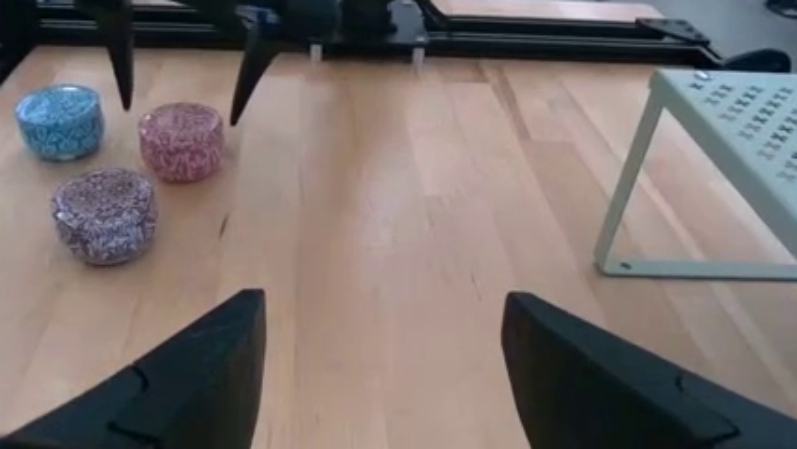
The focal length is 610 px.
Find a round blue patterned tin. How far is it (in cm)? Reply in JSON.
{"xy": [58, 112], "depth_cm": 45.5}
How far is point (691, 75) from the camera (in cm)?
32.3
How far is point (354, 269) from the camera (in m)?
0.391
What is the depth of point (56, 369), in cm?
32.1
